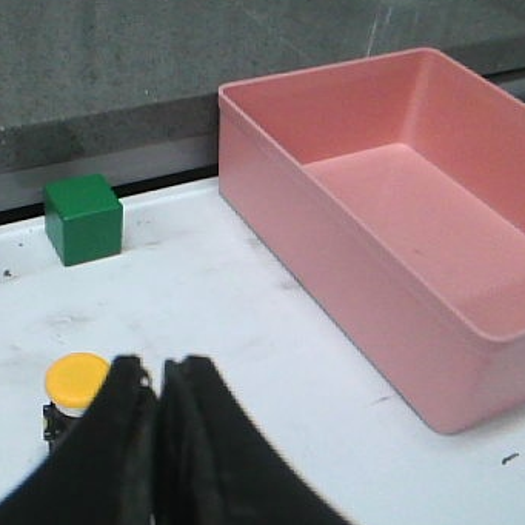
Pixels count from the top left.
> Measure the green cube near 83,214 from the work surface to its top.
Roughly 2.0 inches
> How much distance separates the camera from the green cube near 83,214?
Roughly 22.4 inches
